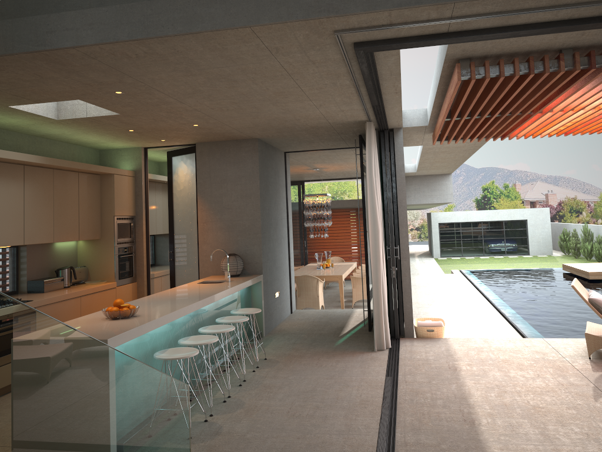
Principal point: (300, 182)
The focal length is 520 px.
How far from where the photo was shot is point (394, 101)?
5.75 metres

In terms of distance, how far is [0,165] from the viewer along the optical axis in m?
5.81

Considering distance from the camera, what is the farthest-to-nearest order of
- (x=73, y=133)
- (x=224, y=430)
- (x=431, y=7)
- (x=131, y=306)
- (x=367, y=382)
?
(x=73, y=133) → (x=367, y=382) → (x=131, y=306) → (x=224, y=430) → (x=431, y=7)

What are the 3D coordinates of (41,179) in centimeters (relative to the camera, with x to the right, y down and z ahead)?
(-322, -3, 645)

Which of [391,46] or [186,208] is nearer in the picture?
[391,46]

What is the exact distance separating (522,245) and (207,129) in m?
28.4

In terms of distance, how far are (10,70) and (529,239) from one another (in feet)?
103

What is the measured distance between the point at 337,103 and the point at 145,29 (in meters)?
2.69

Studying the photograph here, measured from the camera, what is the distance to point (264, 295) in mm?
7758

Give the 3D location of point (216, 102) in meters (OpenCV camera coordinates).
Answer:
(-0.89, -0.84, 5.42)

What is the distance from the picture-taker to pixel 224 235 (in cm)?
790

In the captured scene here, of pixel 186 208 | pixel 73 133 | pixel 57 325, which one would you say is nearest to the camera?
pixel 57 325

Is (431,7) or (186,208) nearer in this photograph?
(431,7)

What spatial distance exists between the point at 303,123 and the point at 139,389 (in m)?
5.51

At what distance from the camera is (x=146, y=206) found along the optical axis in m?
8.27

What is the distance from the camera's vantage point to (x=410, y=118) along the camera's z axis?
293 inches

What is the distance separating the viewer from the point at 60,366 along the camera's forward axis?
1.21 m

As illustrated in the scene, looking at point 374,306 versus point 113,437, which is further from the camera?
point 374,306

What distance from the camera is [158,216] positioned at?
9.45m

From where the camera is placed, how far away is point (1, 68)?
4003 millimetres

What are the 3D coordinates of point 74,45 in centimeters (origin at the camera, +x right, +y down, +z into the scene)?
(-156, -94, 358)

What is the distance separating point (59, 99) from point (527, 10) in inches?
164

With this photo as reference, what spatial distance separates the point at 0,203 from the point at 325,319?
17.0ft
